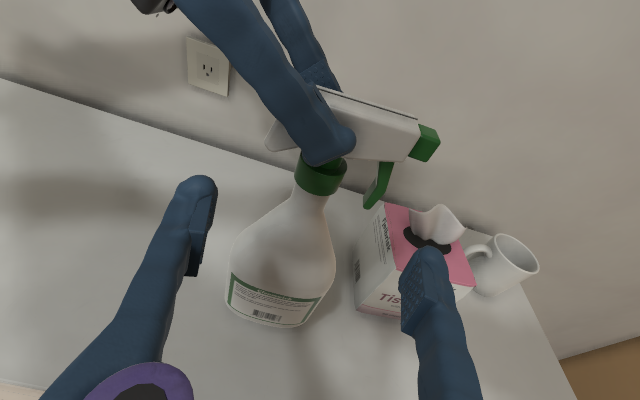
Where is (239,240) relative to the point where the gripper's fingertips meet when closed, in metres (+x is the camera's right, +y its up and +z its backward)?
(-0.070, -0.019, -0.100)

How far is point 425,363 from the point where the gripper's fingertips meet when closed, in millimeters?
71

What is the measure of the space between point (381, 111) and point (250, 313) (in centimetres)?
24.7

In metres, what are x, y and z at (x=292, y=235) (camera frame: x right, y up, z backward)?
(-0.021, -0.027, -0.199)

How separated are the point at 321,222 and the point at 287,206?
29 mm

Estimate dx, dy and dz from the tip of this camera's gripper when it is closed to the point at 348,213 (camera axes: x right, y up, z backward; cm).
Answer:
(6.0, -0.9, -38.9)

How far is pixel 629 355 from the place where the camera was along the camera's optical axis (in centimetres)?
88.0

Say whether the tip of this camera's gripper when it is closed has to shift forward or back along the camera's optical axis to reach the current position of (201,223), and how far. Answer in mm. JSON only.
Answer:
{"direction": "back", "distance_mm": 40}

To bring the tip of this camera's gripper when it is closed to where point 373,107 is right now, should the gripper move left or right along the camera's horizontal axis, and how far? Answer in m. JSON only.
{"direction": "right", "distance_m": 0.033}

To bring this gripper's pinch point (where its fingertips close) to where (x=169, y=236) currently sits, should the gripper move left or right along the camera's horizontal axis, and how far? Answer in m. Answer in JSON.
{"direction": "left", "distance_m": 0.047}

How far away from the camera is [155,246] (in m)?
0.080

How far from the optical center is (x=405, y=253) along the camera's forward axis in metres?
0.318

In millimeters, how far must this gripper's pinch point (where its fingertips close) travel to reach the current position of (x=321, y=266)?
101

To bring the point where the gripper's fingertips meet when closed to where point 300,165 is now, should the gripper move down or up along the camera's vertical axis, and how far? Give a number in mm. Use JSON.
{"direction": "up", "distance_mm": 40}

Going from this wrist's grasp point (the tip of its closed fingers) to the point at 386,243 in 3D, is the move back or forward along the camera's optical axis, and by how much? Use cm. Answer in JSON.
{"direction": "forward", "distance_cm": 20.1}

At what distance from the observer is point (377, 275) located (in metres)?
0.337

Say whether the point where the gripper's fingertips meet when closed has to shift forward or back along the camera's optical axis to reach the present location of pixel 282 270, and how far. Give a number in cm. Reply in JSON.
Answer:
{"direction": "forward", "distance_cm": 9.0}

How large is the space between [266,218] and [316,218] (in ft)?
0.152

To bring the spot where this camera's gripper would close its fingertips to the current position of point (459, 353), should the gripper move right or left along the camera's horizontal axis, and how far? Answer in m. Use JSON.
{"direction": "right", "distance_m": 0.047}

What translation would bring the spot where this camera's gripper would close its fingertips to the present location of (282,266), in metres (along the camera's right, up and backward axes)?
(-0.030, -0.039, -0.088)
